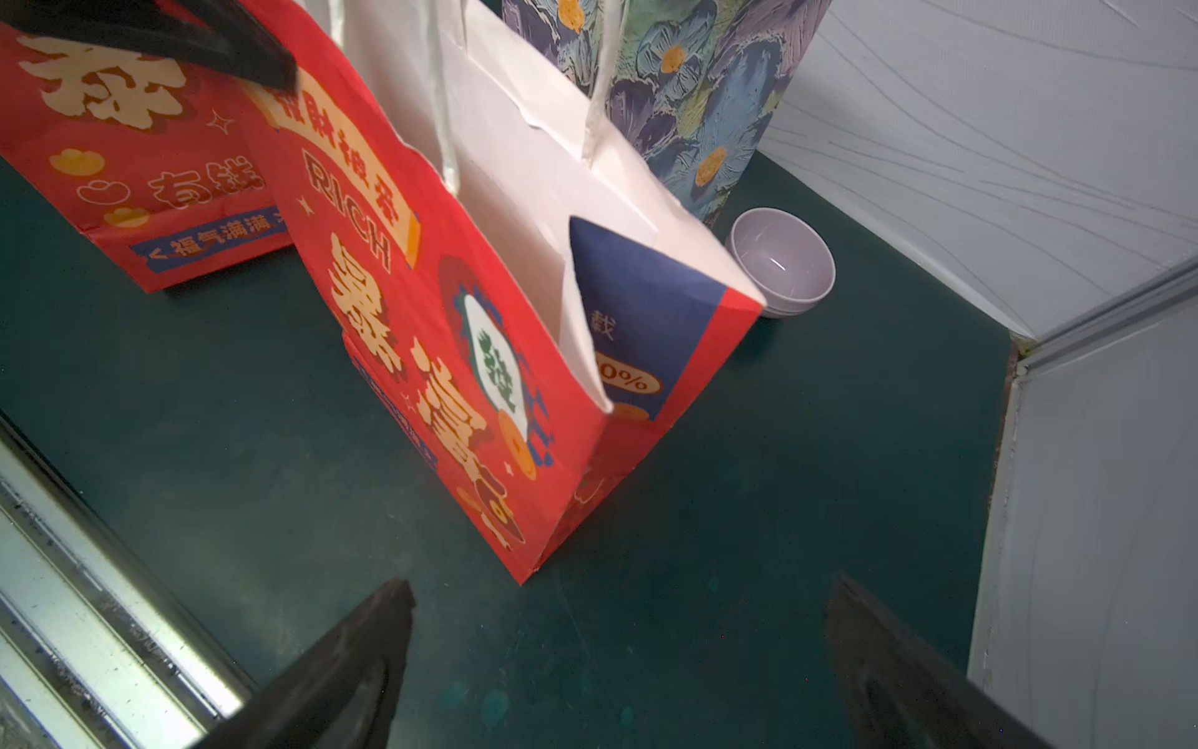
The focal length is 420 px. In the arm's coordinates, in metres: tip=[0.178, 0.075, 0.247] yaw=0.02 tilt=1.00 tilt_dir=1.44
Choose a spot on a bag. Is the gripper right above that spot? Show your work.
Bag: pixel (534, 354)
Going straight down, the gripper lands at: (537, 617)
Gap right in the picture ≈ -0.025 m
Gap up in the picture ≈ 0.060 m
Picture right, in the arm's axes = (cos(yaw), sin(yaw)) = (cos(0.02), sin(0.02)) = (1.000, 0.020)
Picture up, in the arm's axes = (-sin(yaw), cos(yaw)) = (-0.020, 1.000)
Move = gap right × picture right + gap up × picture up = -0.025 × (1.000, 0.020) + 0.060 × (-0.020, 1.000) = (-0.026, 0.059) m
Target = tip + move = (0.178, 0.075) + (-0.026, 0.059) = (0.152, 0.134) m
Length of the move = √((-0.026)² + 0.059²) = 0.064 m
Lined up (within 0.02 m)? 0.064 ≥ 0.02, so no
